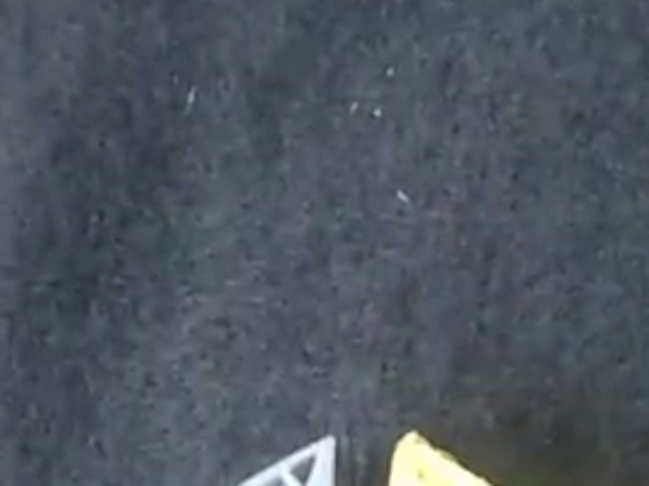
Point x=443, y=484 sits 4.8 inches from the camera.
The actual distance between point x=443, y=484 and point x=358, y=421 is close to 1.5 inches.
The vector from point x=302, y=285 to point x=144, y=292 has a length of 1.0 inches.
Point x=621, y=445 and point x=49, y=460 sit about 3.3 inches from each other.
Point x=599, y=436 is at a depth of 5.9 inches.
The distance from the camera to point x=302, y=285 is 6.5 inches.
